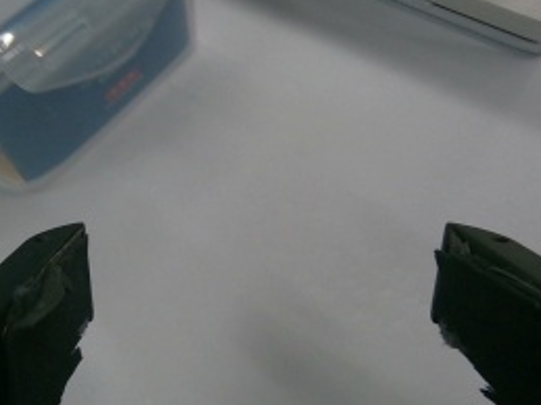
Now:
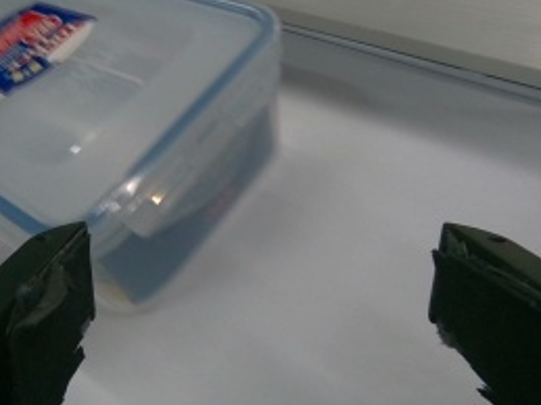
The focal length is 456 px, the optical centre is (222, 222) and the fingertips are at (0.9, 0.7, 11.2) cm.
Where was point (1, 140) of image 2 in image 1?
out of view
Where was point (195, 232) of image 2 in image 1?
[94, 117]
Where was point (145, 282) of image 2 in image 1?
[35, 158]
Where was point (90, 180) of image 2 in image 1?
out of view
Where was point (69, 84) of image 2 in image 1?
out of view
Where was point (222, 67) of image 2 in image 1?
out of view
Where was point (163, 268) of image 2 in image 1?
[61, 150]
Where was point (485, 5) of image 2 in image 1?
out of view
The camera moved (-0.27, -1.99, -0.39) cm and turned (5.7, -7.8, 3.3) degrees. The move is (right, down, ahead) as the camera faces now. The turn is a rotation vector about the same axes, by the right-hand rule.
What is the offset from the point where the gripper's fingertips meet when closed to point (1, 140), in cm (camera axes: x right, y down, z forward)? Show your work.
Match in image 1: out of view, so can't triangulate
Estimated depth ≈ 15.6 cm
Right of the camera = (x - centre x) * depth / focal length = (1 - 222) * 15.6 / 456 = -7.6 cm
Down from the camera = (y - centre y) * depth / focal length = (140 - 222) * 15.6 / 456 = -2.8 cm
From the fingertips = (right, down, depth) - fingertips = (-7.6, -2.8, 15.6) - (0.9, 0.7, 11.2) = (-8.5, -3.5, 4.4) cm
Would the fingertips close on that exact spot? no
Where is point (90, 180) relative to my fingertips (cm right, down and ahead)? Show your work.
Match in image 1: out of view, so can't triangulate
Estimated depth ≈ 14.0 cm
Right of the camera = (x - centre x) * depth / focal length = (90 - 222) * 14.0 / 456 = -4.1 cm
Down from the camera = (y - centre y) * depth / focal length = (180 - 222) * 14.0 / 456 = -1.3 cm
From the fingertips = (right, down, depth) - fingertips = (-4.1, -1.3, 14.0) - (0.9, 0.7, 11.2) = (-5.0, -2.0, 2.8) cm
Would the fingertips close on that exact spot? no
